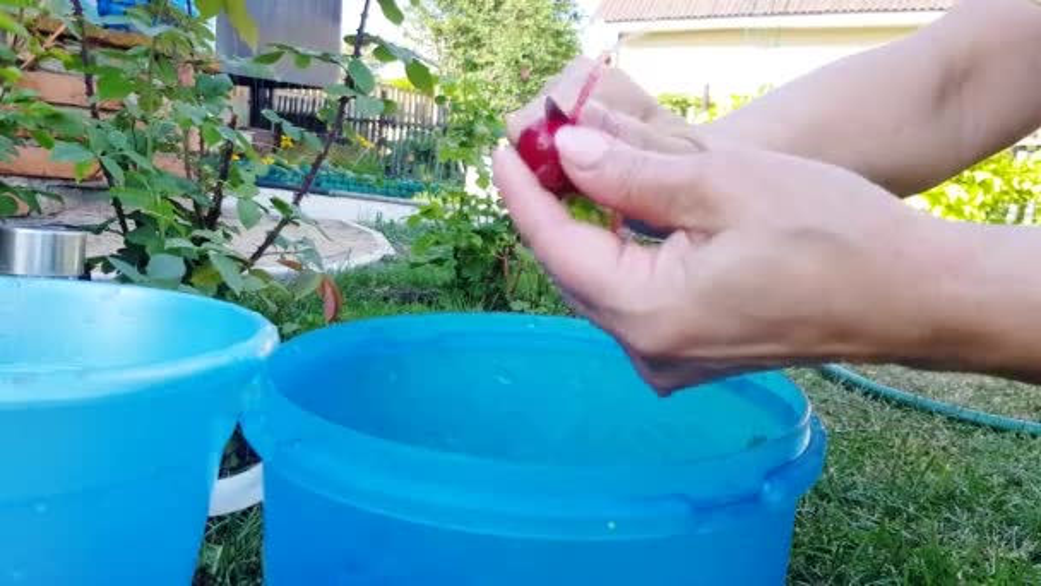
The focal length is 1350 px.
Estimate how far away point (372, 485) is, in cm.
67.0
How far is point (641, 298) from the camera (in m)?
0.649
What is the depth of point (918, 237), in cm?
64.1
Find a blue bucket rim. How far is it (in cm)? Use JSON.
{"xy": [524, 482], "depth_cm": 66.1}
